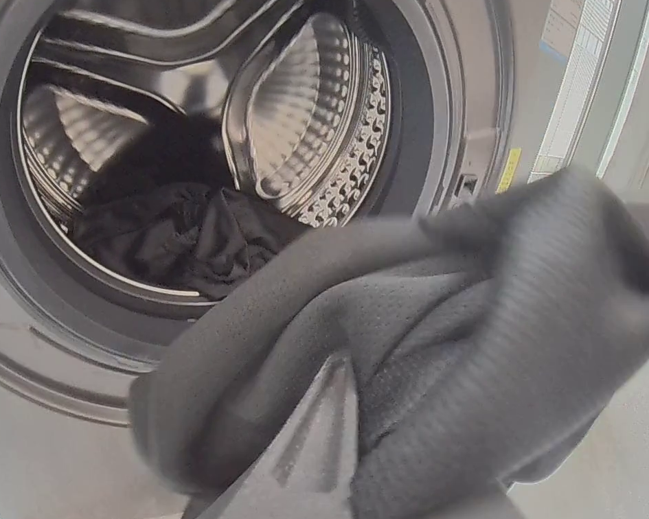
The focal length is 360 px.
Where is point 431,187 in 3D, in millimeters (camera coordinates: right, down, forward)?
(84, -54, 268)

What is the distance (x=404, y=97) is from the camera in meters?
0.238

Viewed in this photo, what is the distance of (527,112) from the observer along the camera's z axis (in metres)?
0.267

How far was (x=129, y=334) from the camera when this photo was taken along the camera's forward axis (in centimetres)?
24.6

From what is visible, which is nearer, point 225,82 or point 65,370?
point 65,370

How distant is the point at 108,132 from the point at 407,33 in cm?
38.8

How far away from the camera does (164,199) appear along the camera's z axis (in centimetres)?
37.1

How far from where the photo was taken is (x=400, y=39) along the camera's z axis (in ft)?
0.644

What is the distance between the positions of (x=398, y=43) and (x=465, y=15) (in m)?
0.051

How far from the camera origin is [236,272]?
316mm

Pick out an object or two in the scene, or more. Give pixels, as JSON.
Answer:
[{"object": "drum", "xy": [185, 239]}]

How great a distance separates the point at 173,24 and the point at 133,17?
0.160 feet

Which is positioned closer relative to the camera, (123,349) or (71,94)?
(123,349)

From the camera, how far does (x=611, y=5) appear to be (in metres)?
1.070

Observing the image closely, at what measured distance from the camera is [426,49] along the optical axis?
0.193 meters

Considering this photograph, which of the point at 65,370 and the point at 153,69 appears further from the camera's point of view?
the point at 153,69

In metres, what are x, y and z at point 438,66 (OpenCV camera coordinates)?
(0.075, -0.126, 0.205)

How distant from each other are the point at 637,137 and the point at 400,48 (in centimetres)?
201.7
